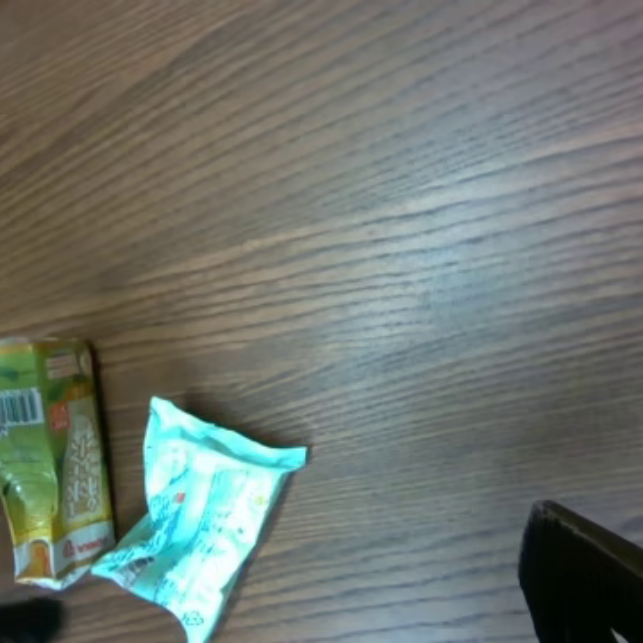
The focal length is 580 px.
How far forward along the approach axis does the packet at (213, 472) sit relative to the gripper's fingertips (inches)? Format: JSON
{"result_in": 6.5}
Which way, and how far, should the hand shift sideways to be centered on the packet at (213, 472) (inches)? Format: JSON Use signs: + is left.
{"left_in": 0.5}
